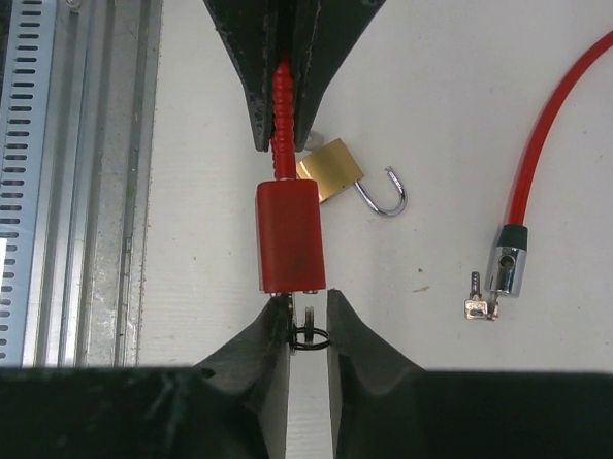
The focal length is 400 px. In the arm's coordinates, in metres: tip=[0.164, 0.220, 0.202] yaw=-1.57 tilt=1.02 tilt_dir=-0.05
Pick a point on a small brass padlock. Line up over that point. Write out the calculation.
Small brass padlock: pixel (329, 165)
Where the gripper would land: (310, 297)
Error right in the image ~ 0.028 m
Error up in the image ~ 0.113 m
Image right, in the arm's axes = (cos(yaw), sin(yaw)) = (cos(-1.57), sin(-1.57)) = (0.001, -1.000)
Image up, in the arm's axes = (-sin(yaw), cos(yaw)) = (1.000, 0.001)
Move = error right * image right + error up * image up = 0.028 * (0.001, -1.000) + 0.113 * (1.000, 0.001) = (0.113, -0.028) m
Target = tip + move = (0.164, 0.220) + (0.113, -0.028) = (0.277, 0.192) m
Length of the move = sqrt(0.113**2 + (-0.028)**2) = 0.116 m
Lined up before moving (within 0.02 m)? 0.116 >= 0.02, so no
